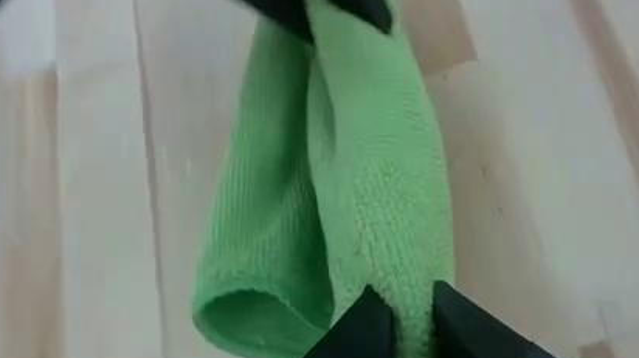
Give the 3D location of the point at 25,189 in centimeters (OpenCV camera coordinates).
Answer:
(-11.8, 0.5, 21.1)

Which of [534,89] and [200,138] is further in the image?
[200,138]

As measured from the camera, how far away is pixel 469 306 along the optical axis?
0.288 ft

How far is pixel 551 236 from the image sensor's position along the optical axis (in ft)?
0.470

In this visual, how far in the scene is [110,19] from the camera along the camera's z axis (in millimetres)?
224

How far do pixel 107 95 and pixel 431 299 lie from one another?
169mm

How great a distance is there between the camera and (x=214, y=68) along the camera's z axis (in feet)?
0.653

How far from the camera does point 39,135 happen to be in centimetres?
21.7

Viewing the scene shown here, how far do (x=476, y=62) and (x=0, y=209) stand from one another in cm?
19.4

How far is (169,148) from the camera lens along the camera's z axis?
195 mm

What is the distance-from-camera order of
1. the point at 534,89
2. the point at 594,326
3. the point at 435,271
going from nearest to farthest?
1. the point at 435,271
2. the point at 594,326
3. the point at 534,89

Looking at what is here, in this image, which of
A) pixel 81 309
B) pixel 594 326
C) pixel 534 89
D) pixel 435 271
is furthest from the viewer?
pixel 81 309

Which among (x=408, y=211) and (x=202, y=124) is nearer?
(x=408, y=211)

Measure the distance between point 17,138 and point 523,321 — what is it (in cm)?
21.0

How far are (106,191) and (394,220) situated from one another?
0.137 meters

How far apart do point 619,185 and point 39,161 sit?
8.44 inches

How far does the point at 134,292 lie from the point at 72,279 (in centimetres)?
2.8

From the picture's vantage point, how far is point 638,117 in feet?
0.477

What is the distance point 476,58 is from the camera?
16.7 cm

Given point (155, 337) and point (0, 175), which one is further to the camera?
point (0, 175)

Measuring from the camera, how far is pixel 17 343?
19.1cm

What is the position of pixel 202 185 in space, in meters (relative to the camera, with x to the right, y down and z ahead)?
(-0.042, 0.003, 0.186)

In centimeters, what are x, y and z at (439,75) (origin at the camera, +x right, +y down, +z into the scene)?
(4.1, -3.5, 17.0)
